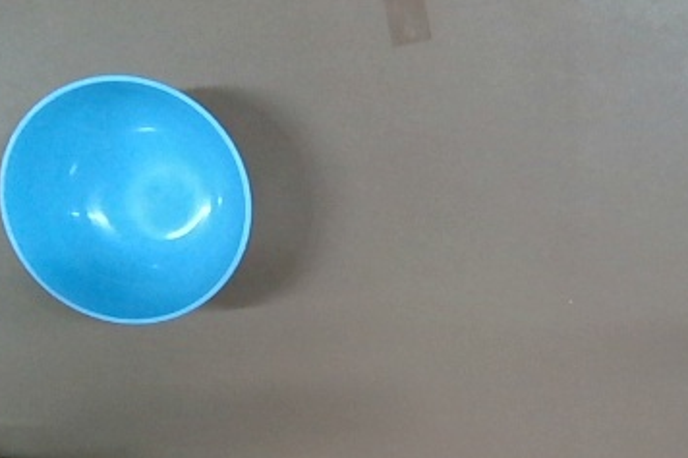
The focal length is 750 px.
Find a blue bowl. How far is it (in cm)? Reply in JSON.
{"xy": [122, 178], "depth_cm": 44.8}
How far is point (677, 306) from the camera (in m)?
0.485
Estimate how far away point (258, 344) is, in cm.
48.0
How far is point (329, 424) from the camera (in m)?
0.493
